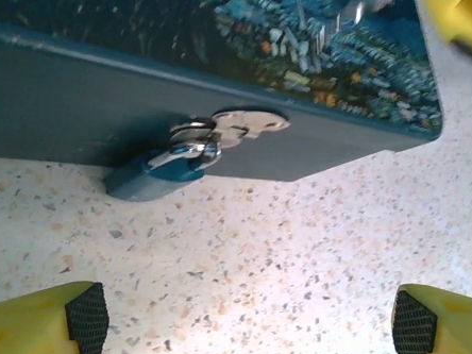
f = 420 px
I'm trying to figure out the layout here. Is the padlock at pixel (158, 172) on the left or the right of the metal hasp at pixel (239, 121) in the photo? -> left
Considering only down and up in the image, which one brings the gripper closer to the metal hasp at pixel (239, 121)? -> up
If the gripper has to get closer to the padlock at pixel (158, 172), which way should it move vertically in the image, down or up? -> up
